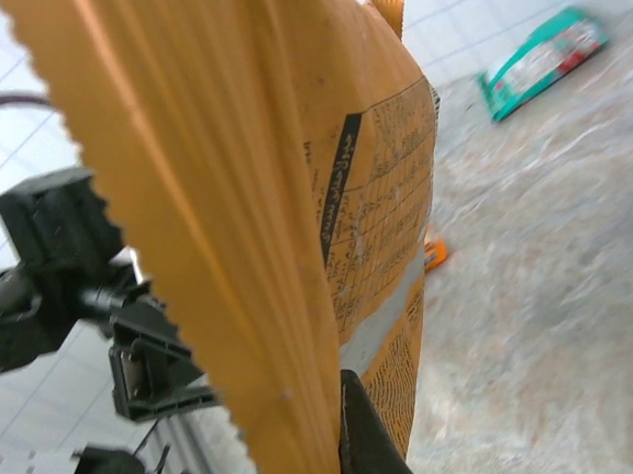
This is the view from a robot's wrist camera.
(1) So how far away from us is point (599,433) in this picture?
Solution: 0.248 m
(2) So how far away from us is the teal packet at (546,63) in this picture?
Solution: 0.499 m
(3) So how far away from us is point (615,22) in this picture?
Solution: 0.496 m
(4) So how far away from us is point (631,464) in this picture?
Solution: 0.228 m
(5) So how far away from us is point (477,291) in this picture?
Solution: 0.394 m
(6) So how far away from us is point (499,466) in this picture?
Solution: 0.279 m
